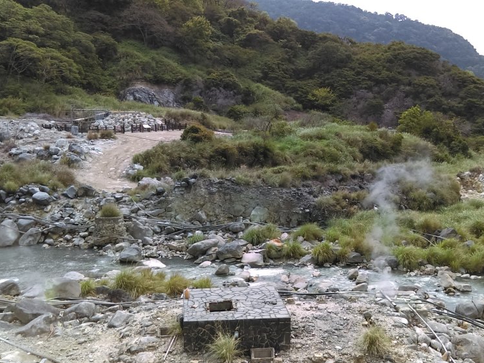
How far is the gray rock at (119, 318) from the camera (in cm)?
567.6
